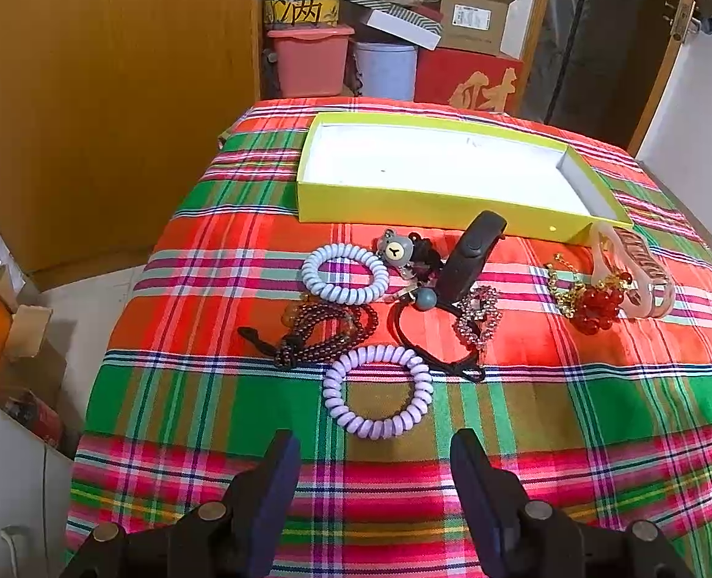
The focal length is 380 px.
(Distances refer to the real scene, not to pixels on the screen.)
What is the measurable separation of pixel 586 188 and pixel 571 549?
36.9 centimetres

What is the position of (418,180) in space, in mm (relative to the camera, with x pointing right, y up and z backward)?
(54, 97, -319)

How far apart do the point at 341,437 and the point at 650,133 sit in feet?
7.578

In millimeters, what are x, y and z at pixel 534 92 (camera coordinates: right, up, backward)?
(867, 1028, -1558)

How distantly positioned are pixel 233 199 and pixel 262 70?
60.2 centimetres

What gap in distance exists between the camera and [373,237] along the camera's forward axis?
0.860 feet

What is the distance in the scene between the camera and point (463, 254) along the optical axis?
192mm

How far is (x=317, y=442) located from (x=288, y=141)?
1.017 ft

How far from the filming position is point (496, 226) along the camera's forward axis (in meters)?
0.198

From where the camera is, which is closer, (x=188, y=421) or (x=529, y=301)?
(x=188, y=421)

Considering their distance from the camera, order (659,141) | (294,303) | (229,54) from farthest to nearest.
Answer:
(659,141) > (229,54) > (294,303)

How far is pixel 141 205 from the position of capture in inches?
31.75

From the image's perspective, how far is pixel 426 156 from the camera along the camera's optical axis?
35.2 centimetres

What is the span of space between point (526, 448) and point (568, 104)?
2071 mm

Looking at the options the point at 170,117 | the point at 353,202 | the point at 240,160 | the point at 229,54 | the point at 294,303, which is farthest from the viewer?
the point at 170,117

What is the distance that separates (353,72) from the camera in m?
0.995

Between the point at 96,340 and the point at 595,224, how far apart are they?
101.2 cm

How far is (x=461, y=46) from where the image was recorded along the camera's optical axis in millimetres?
992

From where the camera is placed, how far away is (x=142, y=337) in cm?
19.7

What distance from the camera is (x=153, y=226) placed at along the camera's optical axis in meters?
0.865

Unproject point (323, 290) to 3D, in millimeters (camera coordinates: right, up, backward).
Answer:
(-18, -1, -207)

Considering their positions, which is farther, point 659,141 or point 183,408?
point 659,141

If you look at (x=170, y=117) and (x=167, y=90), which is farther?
(x=170, y=117)
